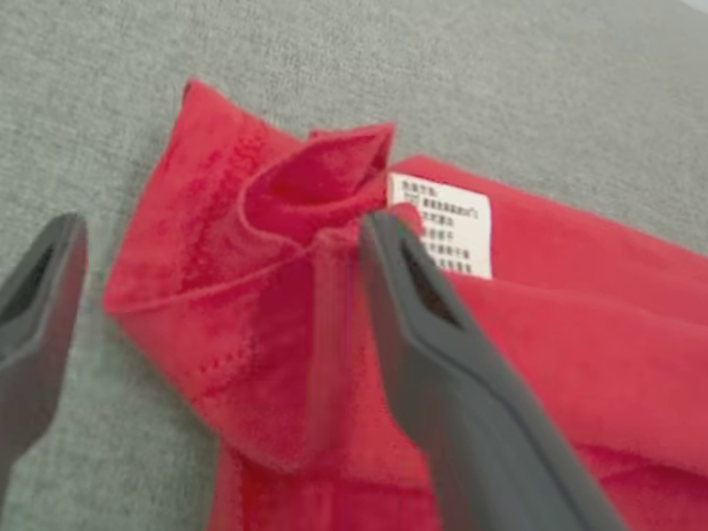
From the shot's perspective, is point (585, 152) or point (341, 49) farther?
point (585, 152)

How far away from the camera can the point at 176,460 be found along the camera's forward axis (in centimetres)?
11.2

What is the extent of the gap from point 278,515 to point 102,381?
0.034 m

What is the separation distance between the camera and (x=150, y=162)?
0.134 m

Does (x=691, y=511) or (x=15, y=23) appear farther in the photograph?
(x=691, y=511)

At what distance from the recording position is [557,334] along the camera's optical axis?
13.1cm

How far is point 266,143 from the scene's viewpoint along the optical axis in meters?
0.124

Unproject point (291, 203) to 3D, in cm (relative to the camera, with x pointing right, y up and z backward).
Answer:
(-1.1, 1.0, -11.6)

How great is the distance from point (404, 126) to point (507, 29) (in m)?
0.080

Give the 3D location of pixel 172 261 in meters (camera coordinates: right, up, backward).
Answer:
(-0.029, 0.000, -0.110)

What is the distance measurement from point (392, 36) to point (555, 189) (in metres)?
0.060

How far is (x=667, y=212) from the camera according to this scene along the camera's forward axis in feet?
0.718

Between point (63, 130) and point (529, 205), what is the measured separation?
9.6cm

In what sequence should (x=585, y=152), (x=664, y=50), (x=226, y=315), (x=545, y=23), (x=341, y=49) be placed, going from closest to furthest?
(x=226, y=315), (x=341, y=49), (x=585, y=152), (x=545, y=23), (x=664, y=50)

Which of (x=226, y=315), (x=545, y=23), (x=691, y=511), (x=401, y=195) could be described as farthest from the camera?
(x=545, y=23)

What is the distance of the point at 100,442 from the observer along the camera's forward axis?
10.7cm

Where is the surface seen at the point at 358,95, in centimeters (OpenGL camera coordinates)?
(0.1, 4.3, -17.6)

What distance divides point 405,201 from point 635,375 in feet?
0.164

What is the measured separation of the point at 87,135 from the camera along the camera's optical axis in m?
0.129

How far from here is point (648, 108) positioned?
0.254 metres

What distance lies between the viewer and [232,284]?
10.6cm

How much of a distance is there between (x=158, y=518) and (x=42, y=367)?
3.9 cm
